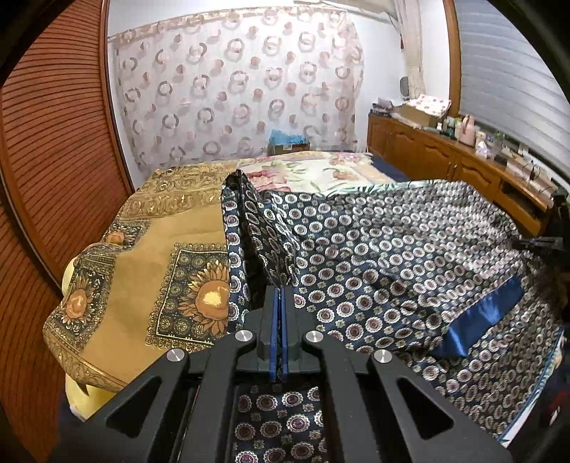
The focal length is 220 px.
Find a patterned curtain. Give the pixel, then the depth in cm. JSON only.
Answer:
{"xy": [235, 93], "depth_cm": 154.1}

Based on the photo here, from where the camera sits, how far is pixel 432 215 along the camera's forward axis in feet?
1.001

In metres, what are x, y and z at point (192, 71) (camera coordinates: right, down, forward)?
(-0.719, -1.397, 1.323)

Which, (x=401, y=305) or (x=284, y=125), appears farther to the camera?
(x=284, y=125)

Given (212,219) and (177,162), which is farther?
(177,162)

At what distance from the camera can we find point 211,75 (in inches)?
54.89

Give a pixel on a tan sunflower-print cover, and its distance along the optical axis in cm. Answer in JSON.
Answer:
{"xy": [153, 271], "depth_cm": 16.9}

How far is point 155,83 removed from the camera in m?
1.293

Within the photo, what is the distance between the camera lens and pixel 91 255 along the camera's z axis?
0.166 metres

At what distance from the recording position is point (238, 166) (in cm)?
121.1

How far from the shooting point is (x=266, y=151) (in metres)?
1.908

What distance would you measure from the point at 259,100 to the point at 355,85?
3.042ft

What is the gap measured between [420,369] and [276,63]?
6.828 feet

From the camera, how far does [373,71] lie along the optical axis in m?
1.546

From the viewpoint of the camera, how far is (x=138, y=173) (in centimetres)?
173.9

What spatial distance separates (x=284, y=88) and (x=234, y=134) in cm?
61.1

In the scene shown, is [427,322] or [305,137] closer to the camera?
[427,322]

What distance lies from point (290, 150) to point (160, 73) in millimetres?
1355

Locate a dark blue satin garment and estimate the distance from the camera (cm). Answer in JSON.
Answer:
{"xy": [392, 249], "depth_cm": 24.2}

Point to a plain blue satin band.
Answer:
[477,317]

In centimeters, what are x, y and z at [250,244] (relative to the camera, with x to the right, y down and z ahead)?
(-2.5, 0.4, 19.0)

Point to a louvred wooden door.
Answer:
(46, 150)
